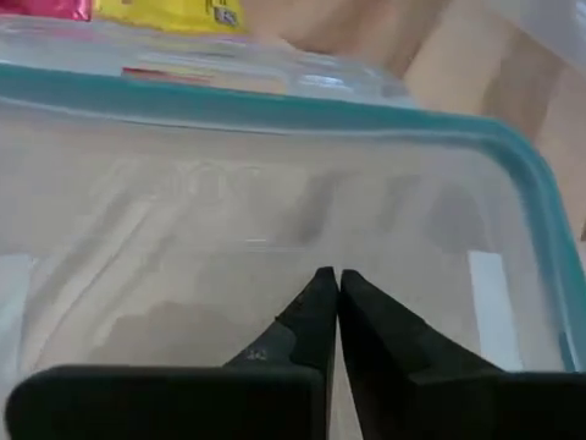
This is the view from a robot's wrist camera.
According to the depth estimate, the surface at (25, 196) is 0.160m from the camera.
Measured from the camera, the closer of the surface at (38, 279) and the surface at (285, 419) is the surface at (285, 419).
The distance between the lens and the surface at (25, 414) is 0.037m.
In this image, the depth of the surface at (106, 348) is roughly 0.144m.
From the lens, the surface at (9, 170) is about 0.163m away.
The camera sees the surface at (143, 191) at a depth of 0.171m.
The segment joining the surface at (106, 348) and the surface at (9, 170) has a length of 0.087m.
